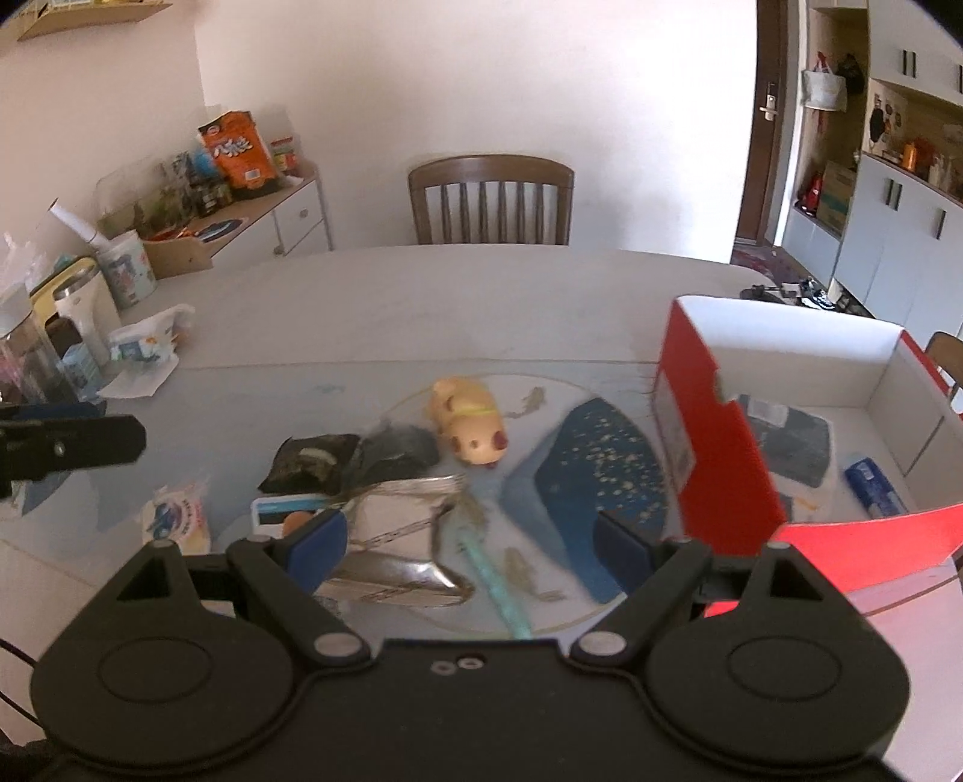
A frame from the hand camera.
Operator: Give me the direct distance from the crumpled silver foil pouch located at <401, 510> to the red box located at <715, 456>. Report lengths in millimeters. Digits only.
Robot: 194
Operator: I'd like to know which is nearer the camera: the dark wrapped packet located at <310, 461> or the crumpled silver foil pouch located at <401, 510>.
Robot: crumpled silver foil pouch
Operator: width of the yellow toy pig located at <472, 422>? Report lengths in millimeters. Digits only.
Robot: 50
Operator: The blue-and-white card located at <283, 510> or the table located at <483, 302>, which one's closer?
Robot: blue-and-white card
